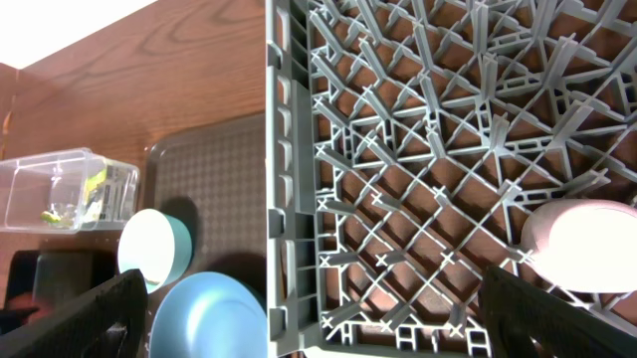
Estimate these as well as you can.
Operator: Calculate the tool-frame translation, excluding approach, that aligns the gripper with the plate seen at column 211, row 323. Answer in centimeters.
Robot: 14.5 to the left, 29.8 down
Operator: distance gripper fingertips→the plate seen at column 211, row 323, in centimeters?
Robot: 41.3
